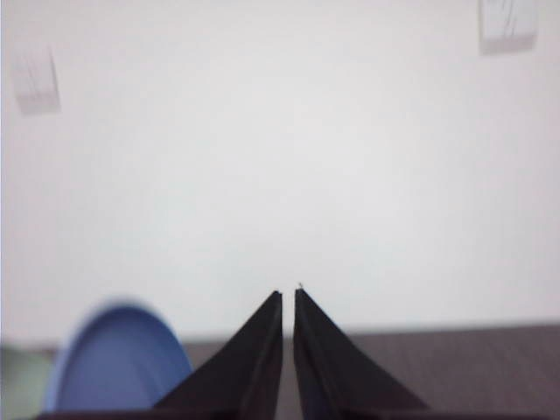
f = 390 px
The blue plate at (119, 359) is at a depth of 38cm.
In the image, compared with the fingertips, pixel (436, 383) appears lower.
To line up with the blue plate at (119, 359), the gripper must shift left.
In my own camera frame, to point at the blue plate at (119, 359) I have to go down.
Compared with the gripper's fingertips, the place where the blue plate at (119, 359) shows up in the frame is lower.
